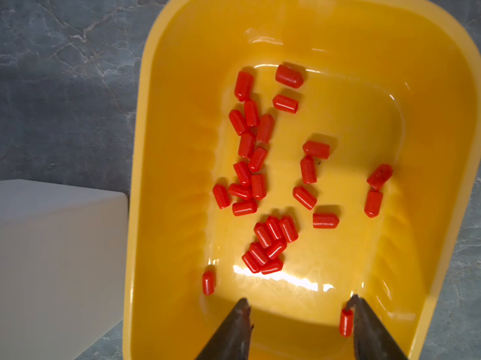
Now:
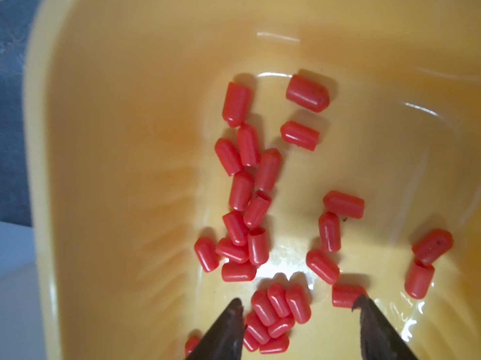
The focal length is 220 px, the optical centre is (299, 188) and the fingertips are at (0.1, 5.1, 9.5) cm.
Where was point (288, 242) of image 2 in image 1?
[279, 183]
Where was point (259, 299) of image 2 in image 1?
[259, 227]
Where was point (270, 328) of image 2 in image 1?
[268, 250]
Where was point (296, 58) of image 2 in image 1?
[281, 54]
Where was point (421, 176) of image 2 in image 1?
[367, 127]
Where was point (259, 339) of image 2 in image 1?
[260, 262]
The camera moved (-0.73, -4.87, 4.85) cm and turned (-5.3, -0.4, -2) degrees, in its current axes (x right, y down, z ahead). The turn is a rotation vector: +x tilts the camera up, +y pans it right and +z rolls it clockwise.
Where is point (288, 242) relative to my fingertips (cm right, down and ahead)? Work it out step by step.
Same point in image 1: (279, 183)
Lens distortion: small
Corrected for the turn = (279, 183) rotated by (5.3, 0.4, 2) degrees = (281, 162)
Parallax in y = 162 − 242 = -80 px
Pixels from centre = 162 − 188 = -26 px
Depth = (focal length × move down − pixels from centre × move ahead) ÷ parallax = (220 × (-4.87) − (-26) × 4.85) ÷ (-80) = (-1071.4 − (-126.1)) ÷ (-80) = -945.3 ÷ (-80) = 11.8 cm
Right of the camera ≈ -0.6 cm
Down from the camera ≈ 2.7 cm
Offset = (right, down, depth) − fingertips = (-0.6, 2.7, 11.8) − (0.1, 5.1, 9.5) = (-0.7, -2.4, 2.3) cm
If I closed now, would that point be between the fingertips? no
